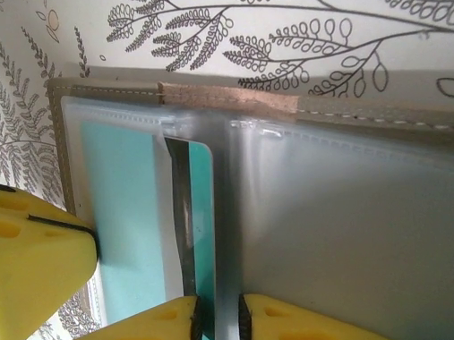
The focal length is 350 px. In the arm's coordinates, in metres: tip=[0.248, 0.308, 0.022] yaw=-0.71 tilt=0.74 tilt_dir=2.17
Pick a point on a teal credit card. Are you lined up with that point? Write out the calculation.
Teal credit card: pixel (125, 160)
Going straight down, the gripper lands at: (221, 310)
Error right in the picture ≈ -0.037 m
Error up in the picture ≈ 0.037 m
Picture right, in the arm's axes = (cos(yaw), sin(yaw)) = (cos(-0.71), sin(-0.71)) = (0.758, -0.652)
Picture up, in the arm's axes = (-sin(yaw), cos(yaw)) = (0.652, 0.758)
Move = error right · picture right + error up · picture up = -0.037 · (0.758, -0.652) + 0.037 · (0.652, 0.758) = (-0.004, 0.052) m
Goal = tip + move = (0.248, 0.308) + (-0.004, 0.052) = (0.244, 0.360) m
Length of the move = √((-0.004)² + 0.052²) = 0.052 m
Lined up (within 0.02 m)? 0.052 ≥ 0.02, so no
